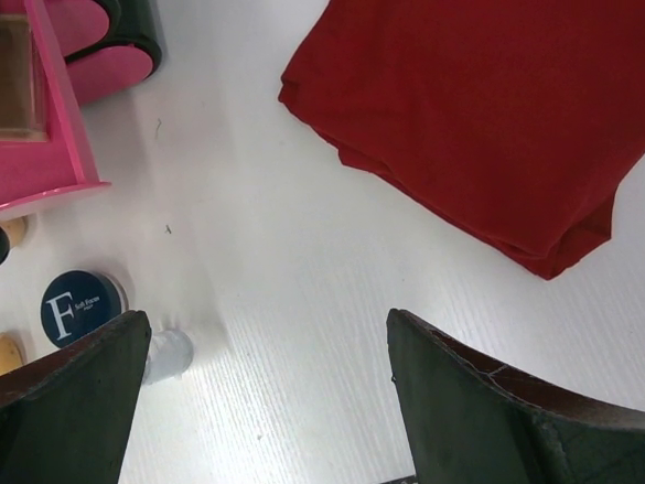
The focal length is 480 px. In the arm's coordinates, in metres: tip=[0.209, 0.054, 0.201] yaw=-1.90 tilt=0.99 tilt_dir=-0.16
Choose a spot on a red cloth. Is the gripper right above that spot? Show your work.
Red cloth: pixel (496, 101)
Going straight down, the gripper lands at: (337, 312)
Error right in the image ≈ 0.105 m
Error up in the image ≈ 0.133 m
Image right, in the arm's axes = (cos(yaw), sin(yaw)) = (cos(-1.90), sin(-1.90)) = (-0.323, -0.946)
Image up, in the arm's axes = (-sin(yaw), cos(yaw)) = (0.946, -0.323)
Move = error right · image right + error up · image up = 0.105 · (-0.323, -0.946) + 0.133 · (0.946, -0.323) = (0.092, -0.142) m
Target = tip + move = (0.209, 0.054) + (0.092, -0.142) = (0.301, -0.088) m
Length of the move = √(0.092² + (-0.142)²) = 0.169 m
Lined up (within 0.02 m)? 0.169 ≥ 0.02, so no
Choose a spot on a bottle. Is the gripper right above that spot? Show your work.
Bottle: pixel (172, 346)
Going straight down, the gripper lands at: (337, 312)
Error right in the image ≈ -0.112 m
Error up in the image ≈ -0.025 m
Image right, in the arm's axes = (cos(yaw), sin(yaw)) = (cos(-1.90), sin(-1.90)) = (-0.323, -0.946)
Image up, in the arm's axes = (-sin(yaw), cos(yaw)) = (0.946, -0.323)
Move = error right · image right + error up · image up = -0.112 · (-0.323, -0.946) + (-0.025) · (0.946, -0.323) = (0.013, 0.114) m
Target = tip + move = (0.209, 0.054) + (0.013, 0.114) = (0.222, 0.168) m
Length of the move = √(0.013² + 0.114²) = 0.115 m
Lined up (within 0.02 m)? 0.115 ≥ 0.02, so no
